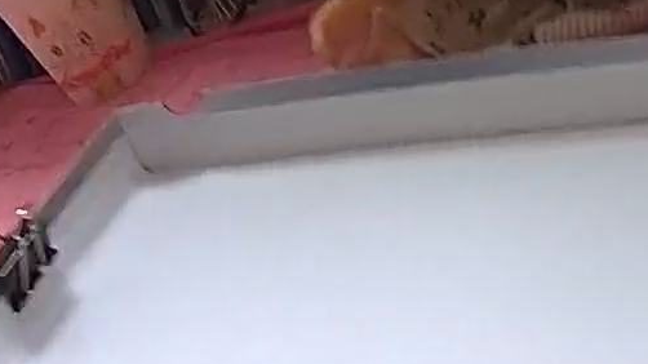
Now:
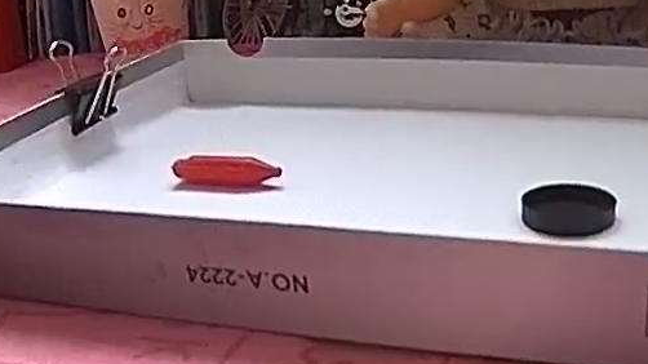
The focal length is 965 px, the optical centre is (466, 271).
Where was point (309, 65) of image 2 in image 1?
[265, 116]
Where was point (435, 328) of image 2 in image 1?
out of view
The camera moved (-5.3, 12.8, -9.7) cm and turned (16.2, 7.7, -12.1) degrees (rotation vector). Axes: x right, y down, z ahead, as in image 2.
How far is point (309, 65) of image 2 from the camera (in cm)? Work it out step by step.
Match in image 1: (265, 116)
Lens distortion: small
With the camera's turn undone = (265, 116) rotated by (-16.2, -7.7, 12.1) degrees = (138, 335)
Disparity in y = 335 - 65 = 270 px
Pixels from centre = 335 - 271 = 64 px
Depth = (focal length * move down - pixels from centre * move ahead) / disparity = (965 * 12.8 - 64 * (-9.7)) / 270 = (12352 - (-620.8)) / 270 = 12972.8 / 270 = 48.0 cm
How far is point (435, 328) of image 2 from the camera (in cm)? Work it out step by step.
Match in image 1: out of view, so can't triangulate
Depth ≈ 25.6 cm
